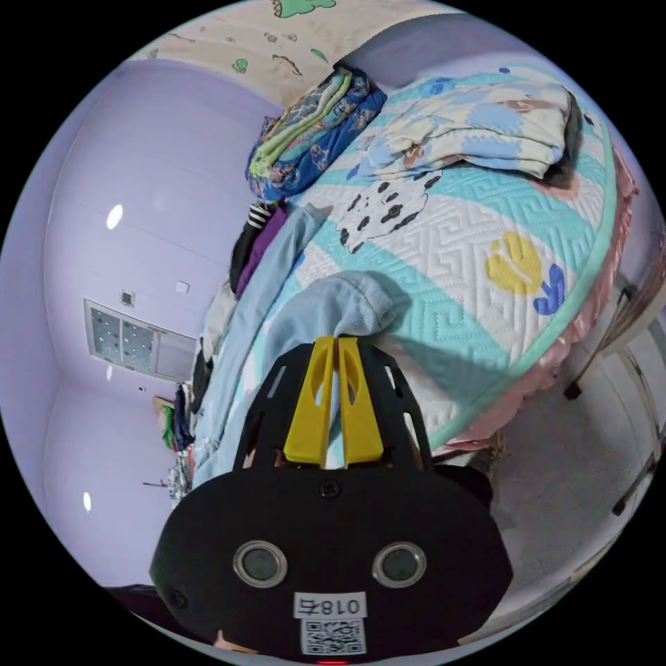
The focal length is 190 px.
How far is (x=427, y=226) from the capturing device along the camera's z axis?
16.3cm

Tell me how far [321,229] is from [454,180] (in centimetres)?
27.0

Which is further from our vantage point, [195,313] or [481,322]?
[195,313]

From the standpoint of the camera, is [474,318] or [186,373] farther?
[186,373]

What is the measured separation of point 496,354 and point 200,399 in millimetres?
1057

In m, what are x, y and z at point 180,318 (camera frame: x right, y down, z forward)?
(-1.434, -0.200, 1.470)

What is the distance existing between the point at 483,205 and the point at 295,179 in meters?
0.585

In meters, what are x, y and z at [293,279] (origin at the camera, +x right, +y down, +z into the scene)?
(-0.083, -0.118, 0.372)

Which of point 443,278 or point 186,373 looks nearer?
point 443,278

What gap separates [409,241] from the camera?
17.6 cm

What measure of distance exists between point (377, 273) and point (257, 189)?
118.3 centimetres

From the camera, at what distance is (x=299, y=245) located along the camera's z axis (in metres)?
0.389

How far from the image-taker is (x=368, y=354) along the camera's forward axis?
10.2 centimetres

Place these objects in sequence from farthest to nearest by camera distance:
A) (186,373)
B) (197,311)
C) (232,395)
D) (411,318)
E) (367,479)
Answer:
(186,373) → (197,311) → (232,395) → (411,318) → (367,479)

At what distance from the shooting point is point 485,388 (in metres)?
0.116

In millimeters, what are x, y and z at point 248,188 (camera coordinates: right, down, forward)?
(-613, -1056, 1044)

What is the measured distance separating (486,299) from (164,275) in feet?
6.211

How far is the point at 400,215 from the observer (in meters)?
0.201

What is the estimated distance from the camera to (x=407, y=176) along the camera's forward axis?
8.63 inches

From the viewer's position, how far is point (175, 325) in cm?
148.9

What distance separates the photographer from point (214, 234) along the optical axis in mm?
1161

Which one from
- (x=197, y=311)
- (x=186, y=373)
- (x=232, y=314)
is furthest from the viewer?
(x=186, y=373)

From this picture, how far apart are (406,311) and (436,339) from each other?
0.037 m
